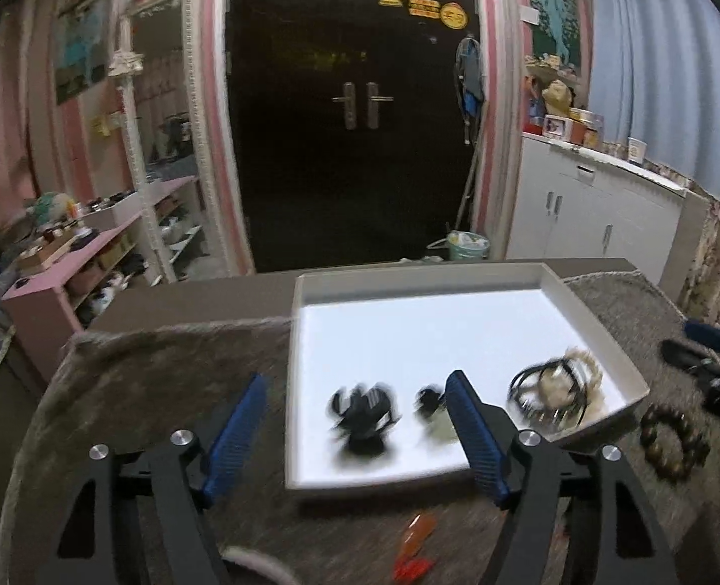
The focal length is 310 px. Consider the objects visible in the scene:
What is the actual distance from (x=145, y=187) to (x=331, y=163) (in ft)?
3.380

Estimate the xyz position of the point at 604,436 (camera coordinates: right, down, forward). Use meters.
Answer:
(0.226, 0.131, 0.194)

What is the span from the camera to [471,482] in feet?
0.604

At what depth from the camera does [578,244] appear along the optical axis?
3.576ft

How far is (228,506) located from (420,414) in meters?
0.168

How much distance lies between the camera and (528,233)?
57.68 inches

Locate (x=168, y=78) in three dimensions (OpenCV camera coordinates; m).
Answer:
(-1.074, -1.221, 1.181)

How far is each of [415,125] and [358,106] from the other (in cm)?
34.3

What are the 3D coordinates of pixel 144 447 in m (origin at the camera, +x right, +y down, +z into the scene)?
(-0.184, 0.132, 0.193)

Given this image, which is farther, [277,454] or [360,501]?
[277,454]

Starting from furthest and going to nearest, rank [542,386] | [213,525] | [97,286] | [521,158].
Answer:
[521,158], [97,286], [542,386], [213,525]

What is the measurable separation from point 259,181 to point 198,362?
1587 mm

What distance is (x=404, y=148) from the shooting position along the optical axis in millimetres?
1629

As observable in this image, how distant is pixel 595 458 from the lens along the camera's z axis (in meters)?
0.058

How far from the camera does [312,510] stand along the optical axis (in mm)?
170

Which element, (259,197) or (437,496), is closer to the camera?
(437,496)

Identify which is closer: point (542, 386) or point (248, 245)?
point (542, 386)

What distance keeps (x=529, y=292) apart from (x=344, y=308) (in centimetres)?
25.3

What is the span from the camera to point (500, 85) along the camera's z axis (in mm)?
1299

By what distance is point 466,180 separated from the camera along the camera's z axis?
176.7cm

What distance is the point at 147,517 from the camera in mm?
142

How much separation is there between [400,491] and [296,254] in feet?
6.011

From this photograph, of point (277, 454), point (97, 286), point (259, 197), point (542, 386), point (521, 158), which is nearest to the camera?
point (277, 454)
